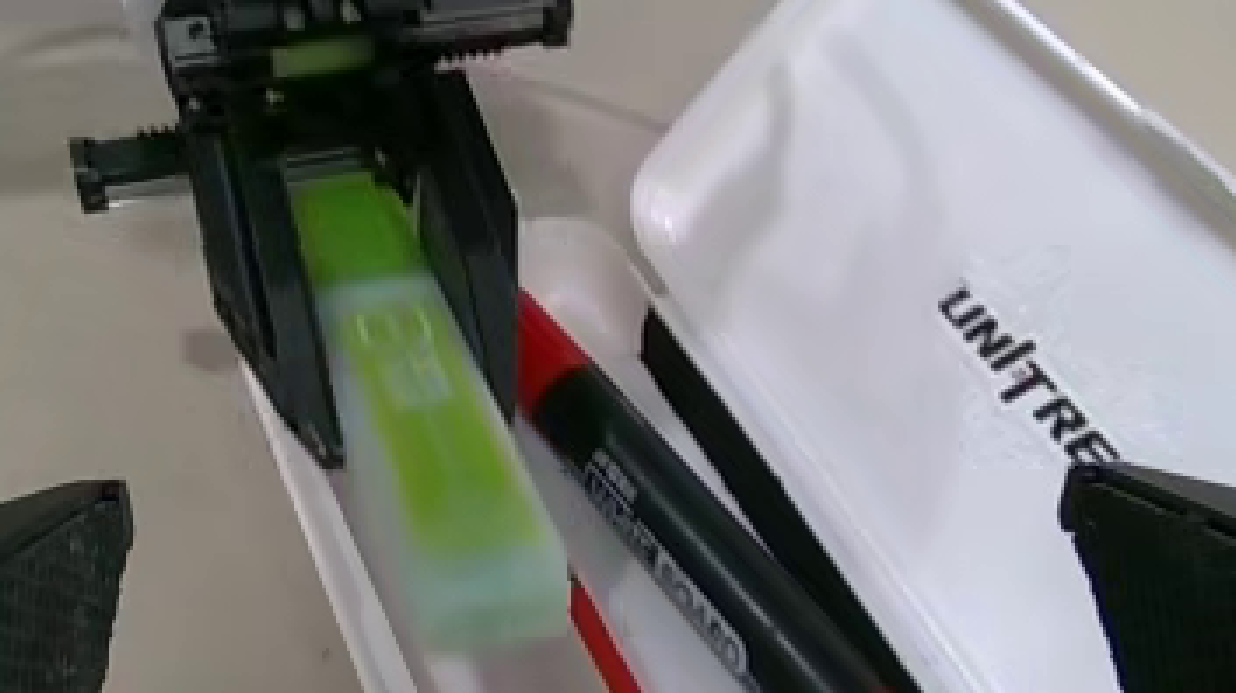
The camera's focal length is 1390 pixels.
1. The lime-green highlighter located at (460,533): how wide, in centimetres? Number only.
2.5
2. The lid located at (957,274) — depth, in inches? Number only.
10.4
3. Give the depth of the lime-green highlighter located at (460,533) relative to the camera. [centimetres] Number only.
20.5
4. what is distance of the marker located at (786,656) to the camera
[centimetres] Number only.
24.3
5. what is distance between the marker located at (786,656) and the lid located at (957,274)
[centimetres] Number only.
8.2
